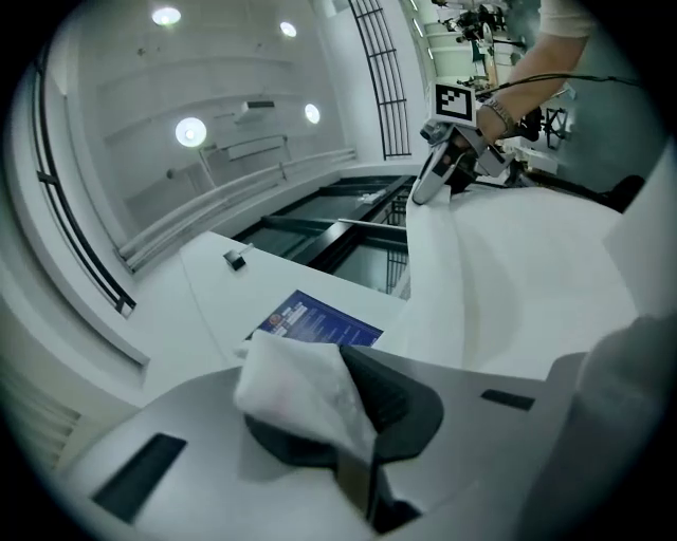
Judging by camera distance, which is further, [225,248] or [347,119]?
[347,119]

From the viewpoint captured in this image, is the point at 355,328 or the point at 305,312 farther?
the point at 305,312

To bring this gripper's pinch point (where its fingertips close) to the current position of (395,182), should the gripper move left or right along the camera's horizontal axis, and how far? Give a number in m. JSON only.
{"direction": "right", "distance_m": 1.110}

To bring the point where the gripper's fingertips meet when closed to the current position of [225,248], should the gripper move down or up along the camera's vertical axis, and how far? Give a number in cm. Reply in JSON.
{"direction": "up", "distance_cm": 21.3}

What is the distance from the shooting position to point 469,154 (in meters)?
0.166

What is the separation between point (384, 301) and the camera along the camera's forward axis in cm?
53.0

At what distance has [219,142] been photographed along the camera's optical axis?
218.3 cm

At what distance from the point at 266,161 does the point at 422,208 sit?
160.16 inches

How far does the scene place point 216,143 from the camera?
7.038 feet

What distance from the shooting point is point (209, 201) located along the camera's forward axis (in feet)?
7.016

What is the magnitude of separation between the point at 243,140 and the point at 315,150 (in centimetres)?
207.3

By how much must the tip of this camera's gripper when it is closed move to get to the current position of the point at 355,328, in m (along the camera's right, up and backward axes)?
(0.051, -0.134, -0.361)

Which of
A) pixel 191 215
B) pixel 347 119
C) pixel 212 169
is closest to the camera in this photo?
pixel 191 215

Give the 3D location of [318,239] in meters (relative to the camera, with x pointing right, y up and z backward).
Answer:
(-0.169, 0.265, -1.504)

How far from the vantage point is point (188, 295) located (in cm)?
81.2

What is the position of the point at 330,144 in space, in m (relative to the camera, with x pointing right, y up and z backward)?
(-0.191, 3.832, -4.267)

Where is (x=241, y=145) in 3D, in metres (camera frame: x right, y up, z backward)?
(-1.954, 2.515, -2.536)

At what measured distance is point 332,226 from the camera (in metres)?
1.663

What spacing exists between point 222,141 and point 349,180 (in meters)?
3.162

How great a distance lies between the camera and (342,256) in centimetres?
148.9

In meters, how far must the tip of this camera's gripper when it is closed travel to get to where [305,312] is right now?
0.475

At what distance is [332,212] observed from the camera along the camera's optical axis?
8.578 ft

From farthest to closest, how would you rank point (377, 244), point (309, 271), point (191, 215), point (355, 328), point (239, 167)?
point (239, 167)
point (191, 215)
point (377, 244)
point (309, 271)
point (355, 328)

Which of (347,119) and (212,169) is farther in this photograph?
(347,119)

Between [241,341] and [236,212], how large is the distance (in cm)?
264.5

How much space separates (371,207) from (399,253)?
0.823 metres

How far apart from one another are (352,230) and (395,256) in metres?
0.505
